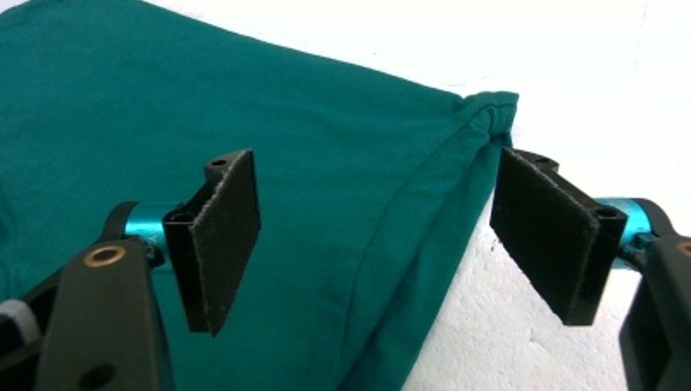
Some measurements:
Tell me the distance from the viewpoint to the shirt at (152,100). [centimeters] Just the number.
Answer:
21.5
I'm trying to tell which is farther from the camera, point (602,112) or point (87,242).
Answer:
point (602,112)
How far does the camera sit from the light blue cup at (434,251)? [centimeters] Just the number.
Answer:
no light blue cup in view
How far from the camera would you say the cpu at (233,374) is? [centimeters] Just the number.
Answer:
no cpu in view
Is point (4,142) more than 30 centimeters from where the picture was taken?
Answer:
no
